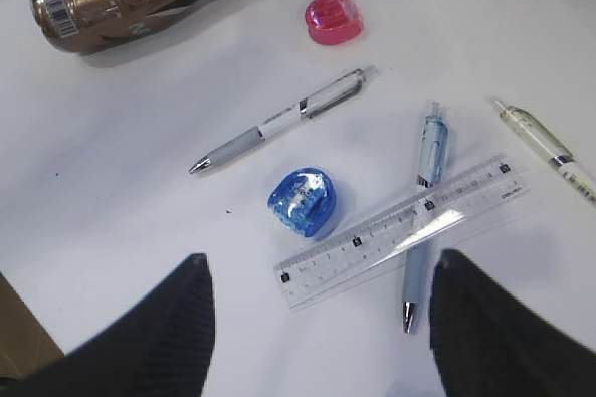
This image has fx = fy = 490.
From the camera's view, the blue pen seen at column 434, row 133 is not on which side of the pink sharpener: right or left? left
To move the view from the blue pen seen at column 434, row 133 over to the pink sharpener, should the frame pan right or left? left
